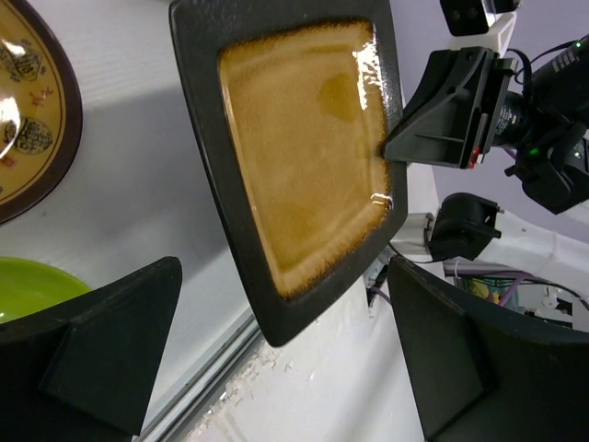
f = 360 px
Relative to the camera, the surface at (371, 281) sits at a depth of 54.2 centimetres.
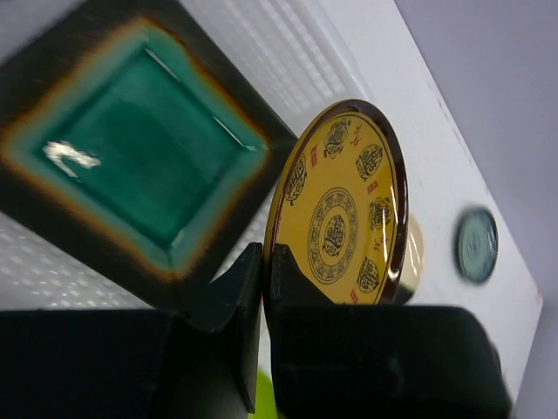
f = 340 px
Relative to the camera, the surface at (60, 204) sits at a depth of 23.0 centimetres.
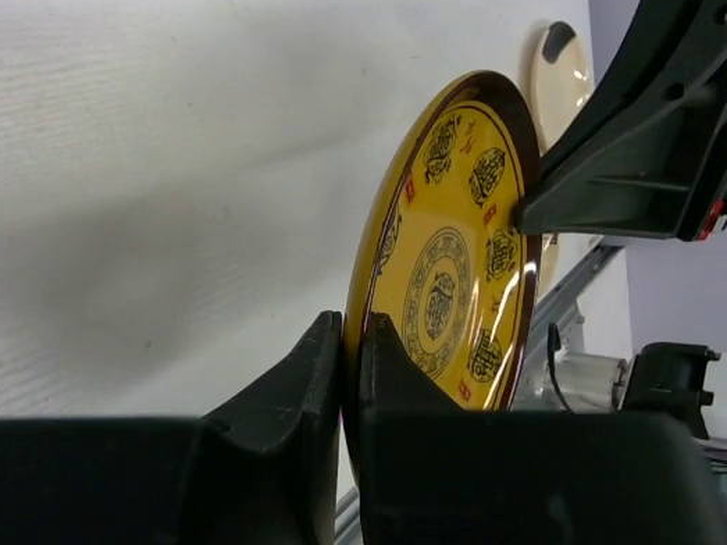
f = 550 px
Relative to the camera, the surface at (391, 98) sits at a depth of 37.5 centimetres.
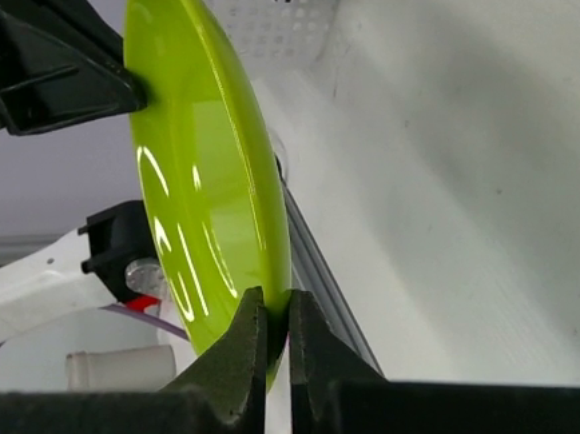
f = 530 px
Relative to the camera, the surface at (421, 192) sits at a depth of 31.9 centimetres.
